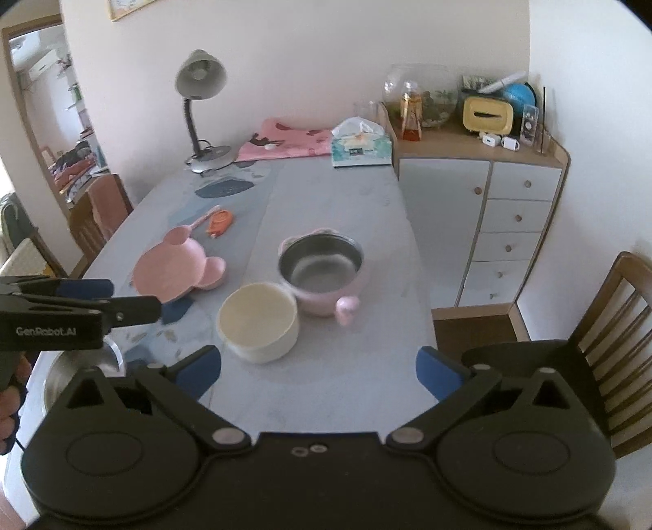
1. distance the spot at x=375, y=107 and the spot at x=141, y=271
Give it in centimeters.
77.3
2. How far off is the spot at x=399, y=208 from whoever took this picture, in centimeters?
61.9
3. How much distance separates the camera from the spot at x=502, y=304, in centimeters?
118.0
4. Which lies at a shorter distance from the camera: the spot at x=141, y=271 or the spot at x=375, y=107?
spot at x=141, y=271
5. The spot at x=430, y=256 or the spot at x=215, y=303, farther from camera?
spot at x=430, y=256
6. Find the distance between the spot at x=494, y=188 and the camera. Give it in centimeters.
79.4
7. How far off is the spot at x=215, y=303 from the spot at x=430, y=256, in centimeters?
78.5
